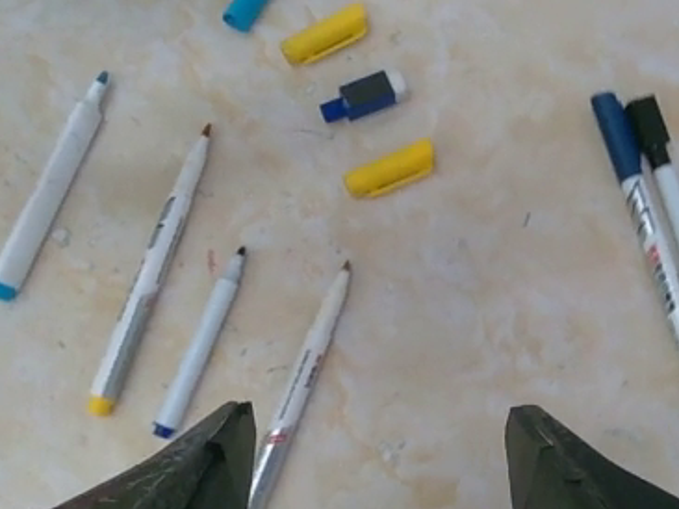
Moving straight along its axis, the tool tip reaches the level of the yellow cap located at 336,32 after 23.3 cm.
The off-center distance of the white pen located at 39,212 from the gripper centerline is 15.1 cm left.
Measured left/right from the fingertips, the yellow cap located at 336,32 sits 2.5 cm left.
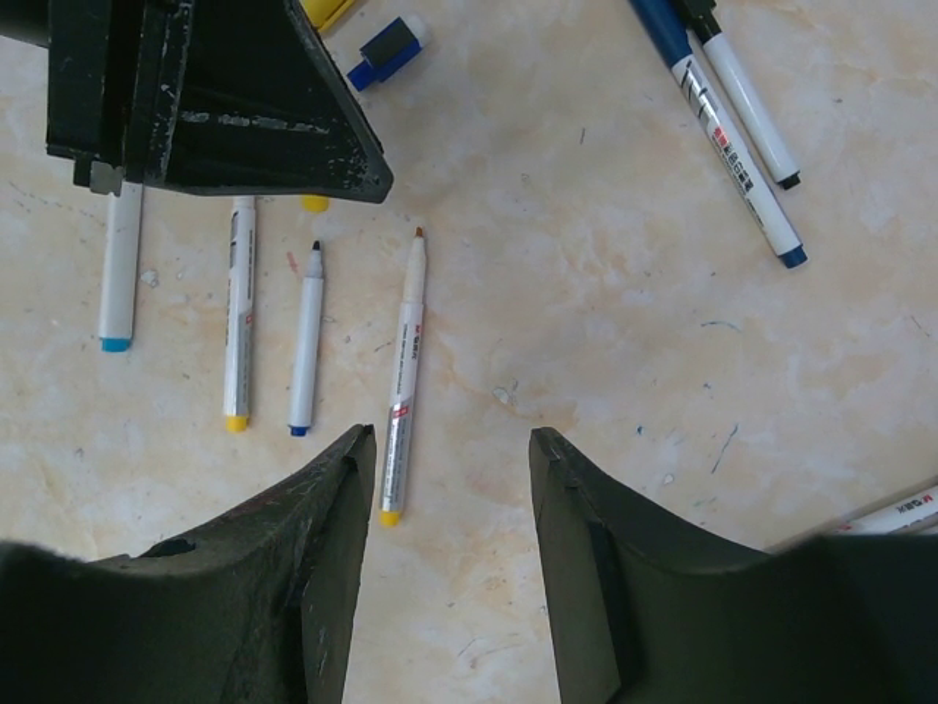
Moving straight along its axis, the tool tip reaches the level of the white pen located at 311,304 after 10.1 cm.
The off-center distance of the yellow cap located at 236,424 from the gripper centerline is 10.0 cm left.
Measured left/right from the fingertips, the white pen located at 311,304 sits 6.5 cm left.
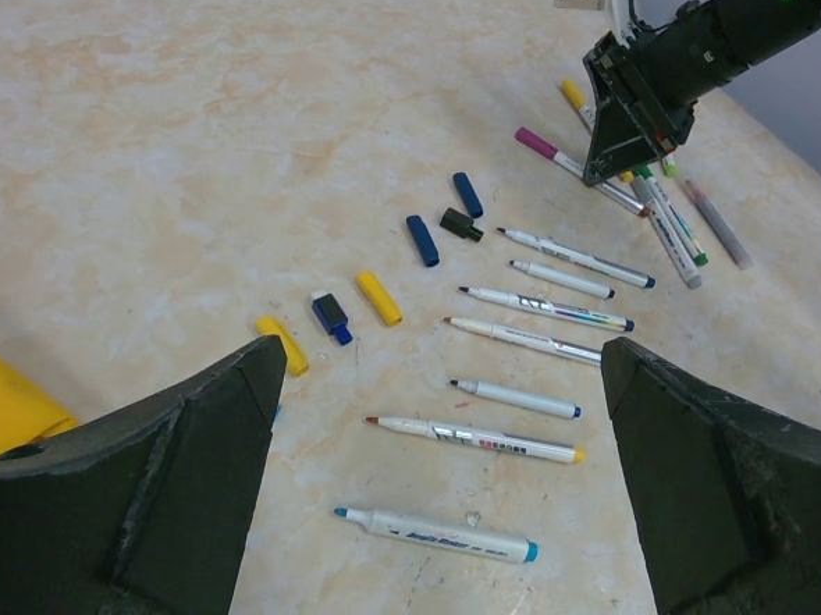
Moving straight along its axis, the tool tip reaches the level of the blue pen cap located at 420,233 after 20.4 cm.
The off-center distance of the blue pen cap located at 420,233 from the gripper centerline is 1.8 cm left.
Measured left/right from the fingertips, the yellow cap located at 370,287 sits 4.9 cm left.
